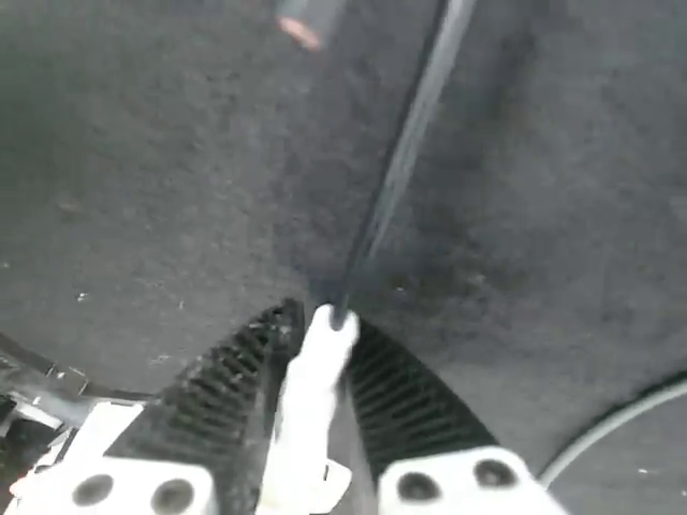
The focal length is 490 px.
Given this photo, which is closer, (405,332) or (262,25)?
(262,25)

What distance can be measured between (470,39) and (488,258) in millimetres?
50

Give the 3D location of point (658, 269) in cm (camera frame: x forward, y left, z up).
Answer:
(10.5, -6.9, -0.5)

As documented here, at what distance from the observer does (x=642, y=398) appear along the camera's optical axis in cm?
13.9

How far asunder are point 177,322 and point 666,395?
13.9cm

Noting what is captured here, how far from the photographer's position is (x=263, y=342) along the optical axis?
110 mm

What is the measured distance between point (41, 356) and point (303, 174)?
5.39 inches

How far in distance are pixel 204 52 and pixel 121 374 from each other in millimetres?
134

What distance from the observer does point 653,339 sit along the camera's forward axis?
12.1cm

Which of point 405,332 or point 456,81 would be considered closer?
point 456,81

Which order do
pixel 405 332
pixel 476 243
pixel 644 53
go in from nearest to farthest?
pixel 644 53 → pixel 476 243 → pixel 405 332

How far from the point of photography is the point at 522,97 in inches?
3.26

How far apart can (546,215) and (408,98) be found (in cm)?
3.8

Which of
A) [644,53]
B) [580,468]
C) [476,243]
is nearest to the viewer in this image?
[644,53]

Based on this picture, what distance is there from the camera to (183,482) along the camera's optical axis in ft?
0.243

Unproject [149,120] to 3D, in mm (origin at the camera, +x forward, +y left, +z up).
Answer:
(97, 37, 25)

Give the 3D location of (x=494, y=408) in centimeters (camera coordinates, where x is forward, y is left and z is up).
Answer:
(15.3, -4.9, -5.0)

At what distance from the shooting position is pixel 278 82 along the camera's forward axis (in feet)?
0.287

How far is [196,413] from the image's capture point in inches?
3.55

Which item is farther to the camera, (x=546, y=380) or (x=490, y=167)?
(x=546, y=380)

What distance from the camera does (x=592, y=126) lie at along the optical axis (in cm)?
8.5

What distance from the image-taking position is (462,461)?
0.258 feet

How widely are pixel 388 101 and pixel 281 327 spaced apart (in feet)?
0.188
